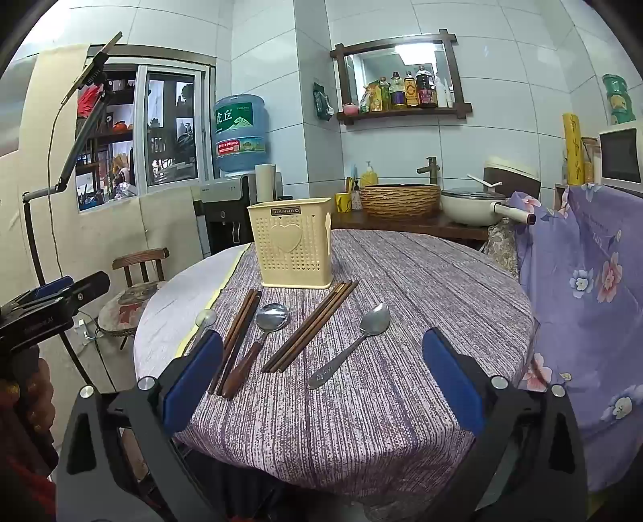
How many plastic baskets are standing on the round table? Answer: One basket
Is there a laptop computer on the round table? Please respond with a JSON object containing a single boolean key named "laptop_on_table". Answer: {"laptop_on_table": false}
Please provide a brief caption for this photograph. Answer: Utensils and a basket on a cloth-covered table
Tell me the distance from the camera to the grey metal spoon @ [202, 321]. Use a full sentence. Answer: In camera coordinates, the grey metal spoon @ [202, 321] has a depth of 34.4 centimeters.
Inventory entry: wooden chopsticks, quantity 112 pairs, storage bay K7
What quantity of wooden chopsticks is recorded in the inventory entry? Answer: 112 pairs
